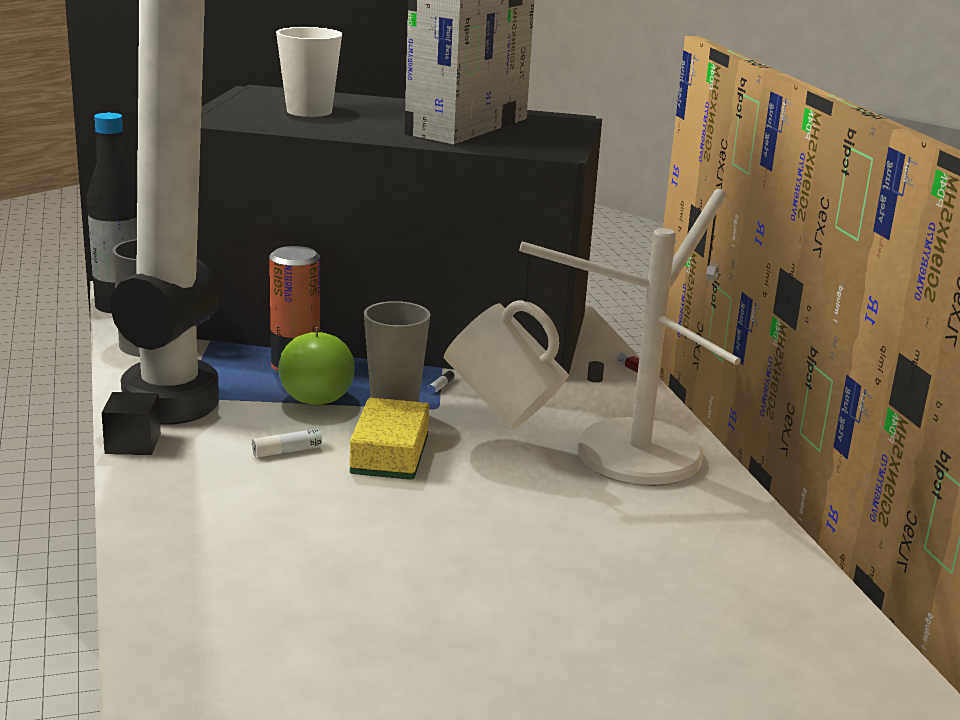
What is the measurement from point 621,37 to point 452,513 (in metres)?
3.90

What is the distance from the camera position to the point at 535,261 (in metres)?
1.37

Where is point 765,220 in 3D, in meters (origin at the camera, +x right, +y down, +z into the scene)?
(0.343, -0.168, 1.546)

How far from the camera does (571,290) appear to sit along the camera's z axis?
137.8cm

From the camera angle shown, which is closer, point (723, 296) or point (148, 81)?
point (148, 81)

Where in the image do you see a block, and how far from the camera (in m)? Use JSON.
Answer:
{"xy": [131, 423], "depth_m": 1.205}

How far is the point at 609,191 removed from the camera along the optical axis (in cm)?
500.6

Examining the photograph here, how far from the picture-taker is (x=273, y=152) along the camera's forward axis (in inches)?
53.92

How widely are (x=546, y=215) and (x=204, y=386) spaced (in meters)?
0.39

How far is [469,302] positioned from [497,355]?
0.676 ft

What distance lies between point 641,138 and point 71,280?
2.14m

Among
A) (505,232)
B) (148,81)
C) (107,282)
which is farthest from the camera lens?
(107,282)

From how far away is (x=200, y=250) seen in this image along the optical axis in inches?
56.28

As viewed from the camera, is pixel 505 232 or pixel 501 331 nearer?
pixel 501 331

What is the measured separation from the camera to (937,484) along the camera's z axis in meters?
1.25

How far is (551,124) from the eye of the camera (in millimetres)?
1469

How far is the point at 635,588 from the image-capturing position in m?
1.06

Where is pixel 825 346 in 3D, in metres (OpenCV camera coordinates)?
(0.385, -0.015, 1.434)

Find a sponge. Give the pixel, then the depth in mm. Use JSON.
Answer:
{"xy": [389, 438], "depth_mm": 1199}
